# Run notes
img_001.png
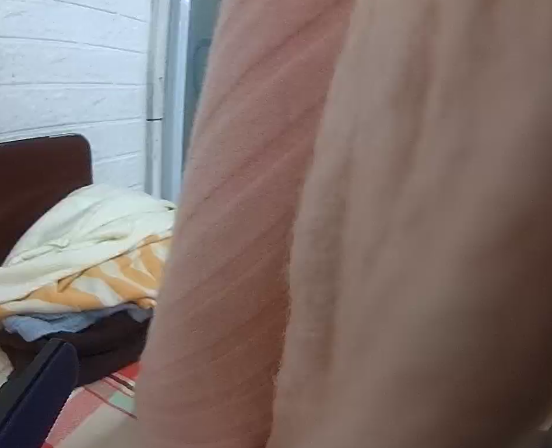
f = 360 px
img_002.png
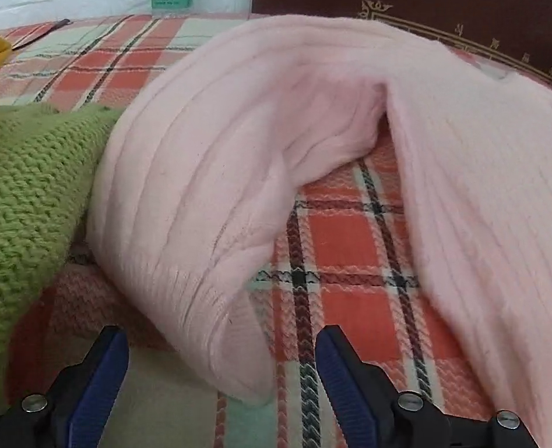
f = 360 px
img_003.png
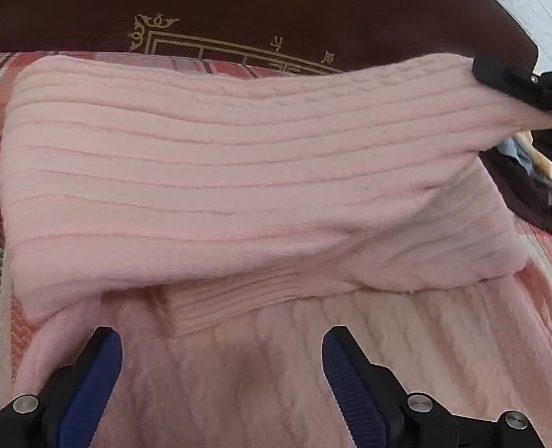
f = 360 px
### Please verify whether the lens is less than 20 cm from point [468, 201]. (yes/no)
no

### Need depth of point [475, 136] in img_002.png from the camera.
26.8 cm

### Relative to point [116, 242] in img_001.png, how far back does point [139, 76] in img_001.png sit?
24.9 cm

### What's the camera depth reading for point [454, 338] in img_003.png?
18.5 cm

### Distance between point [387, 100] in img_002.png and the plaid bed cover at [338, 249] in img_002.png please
12.6 cm

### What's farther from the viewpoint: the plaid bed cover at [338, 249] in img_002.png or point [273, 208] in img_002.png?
the plaid bed cover at [338, 249] in img_002.png

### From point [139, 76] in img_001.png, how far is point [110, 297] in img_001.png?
50.6 cm

